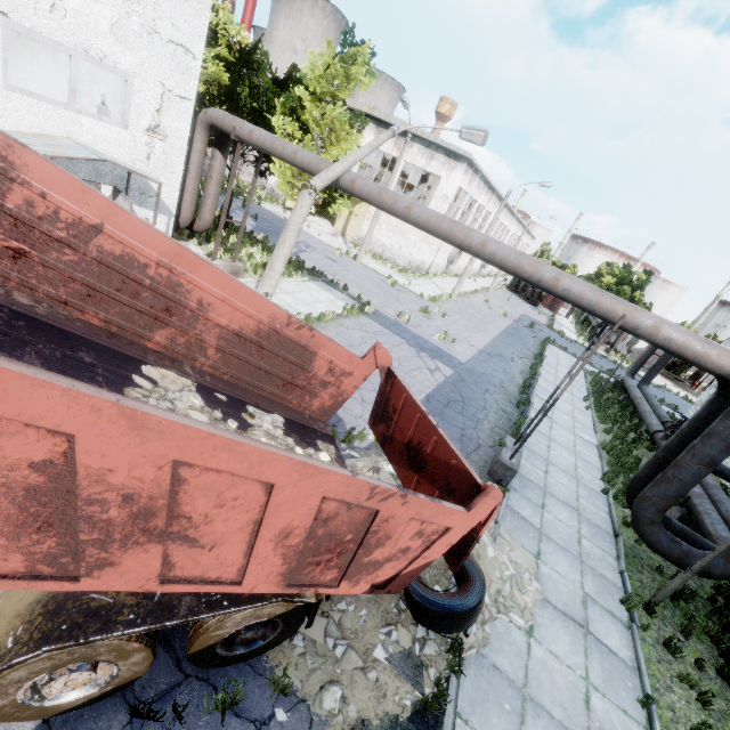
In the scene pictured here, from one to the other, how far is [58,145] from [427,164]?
2703cm

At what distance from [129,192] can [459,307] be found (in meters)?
22.9

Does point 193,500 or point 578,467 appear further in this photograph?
point 578,467

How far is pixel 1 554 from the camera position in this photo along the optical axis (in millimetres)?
1979

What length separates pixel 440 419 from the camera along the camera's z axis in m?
11.7

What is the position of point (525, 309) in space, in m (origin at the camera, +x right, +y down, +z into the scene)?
(19.59, -6.76, 44.62)

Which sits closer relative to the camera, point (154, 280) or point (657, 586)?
point (154, 280)

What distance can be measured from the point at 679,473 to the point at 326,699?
27.6 feet

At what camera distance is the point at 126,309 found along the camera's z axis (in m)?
4.31

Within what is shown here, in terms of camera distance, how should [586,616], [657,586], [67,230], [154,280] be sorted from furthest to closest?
[657,586] > [586,616] > [154,280] > [67,230]

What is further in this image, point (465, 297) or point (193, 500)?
point (465, 297)

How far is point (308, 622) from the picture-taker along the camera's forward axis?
429cm

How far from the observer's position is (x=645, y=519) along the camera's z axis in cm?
851

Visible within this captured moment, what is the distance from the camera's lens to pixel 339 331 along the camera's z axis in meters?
14.5

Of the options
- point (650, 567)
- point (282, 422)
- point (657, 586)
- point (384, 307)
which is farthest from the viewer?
point (384, 307)

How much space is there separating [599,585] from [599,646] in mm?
1657

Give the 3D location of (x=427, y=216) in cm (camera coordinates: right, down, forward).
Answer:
(160, -384, 941)

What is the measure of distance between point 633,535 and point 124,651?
12338 millimetres

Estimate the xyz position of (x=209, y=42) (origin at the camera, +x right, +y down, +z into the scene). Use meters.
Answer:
(-6.43, -13.31, 15.08)

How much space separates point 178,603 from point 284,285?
14.5m

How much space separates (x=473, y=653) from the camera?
555 centimetres

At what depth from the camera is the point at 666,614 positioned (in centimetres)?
814

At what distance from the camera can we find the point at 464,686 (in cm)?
516
